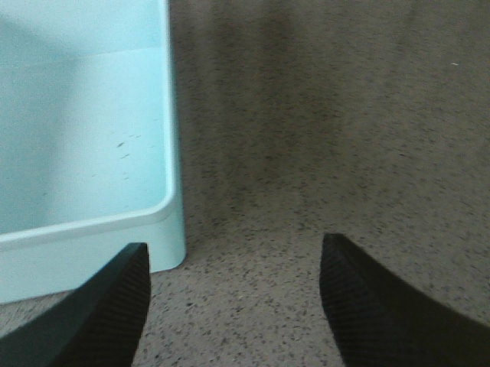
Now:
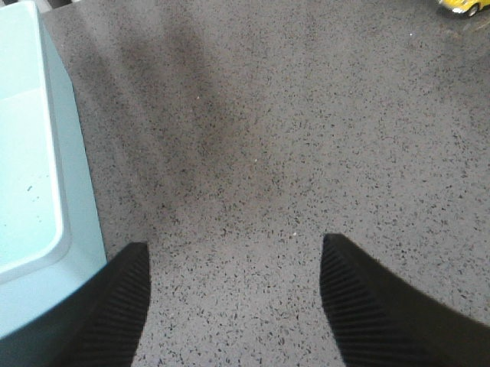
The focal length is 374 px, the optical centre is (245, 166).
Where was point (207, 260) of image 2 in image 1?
[281, 251]
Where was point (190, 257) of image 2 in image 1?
[265, 244]
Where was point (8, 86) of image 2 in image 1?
[114, 43]
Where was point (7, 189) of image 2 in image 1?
[101, 140]
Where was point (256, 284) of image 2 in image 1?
hidden
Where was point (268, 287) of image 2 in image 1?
hidden
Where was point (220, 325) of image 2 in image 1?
[287, 318]
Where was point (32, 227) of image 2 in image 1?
[120, 180]
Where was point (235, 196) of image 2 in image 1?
[318, 193]
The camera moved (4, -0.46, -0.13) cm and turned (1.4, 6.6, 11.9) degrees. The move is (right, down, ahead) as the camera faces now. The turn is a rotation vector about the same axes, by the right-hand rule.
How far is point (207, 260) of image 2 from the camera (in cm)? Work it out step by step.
Same point in image 1: (281, 251)
Lens distortion: small
Corrected for the turn = (281, 251) rotated by (-1.4, -6.6, -11.9) degrees = (256, 255)
Disparity in x = 256 - 207 = 49 px
Pixels from centre = 256 - 245 = 11 px
Depth = (focal length · move right - pixels from centre · move ahead) / disparity = (374 · 4 - 11 · (-0.13)) / 49 = (1496 - (-1.43)) / 49 = 1497.43 / 49 = 30.6 cm
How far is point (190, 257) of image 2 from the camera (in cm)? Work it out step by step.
Same point in image 1: (265, 244)
Lens distortion: small
Corrected for the turn = (265, 244) rotated by (-1.4, -6.6, -11.9) degrees = (239, 252)
Disparity in x = 239 - 190 = 49 px
Pixels from centre = 239 - 245 = -6 px
Depth = (focal length · move right - pixels from centre · move ahead) / disparity = (374 · 4 - (-6) · (-0.13)) / 49 = (1496 - 0.78) / 49 = 1495.22 / 49 = 30.5 cm
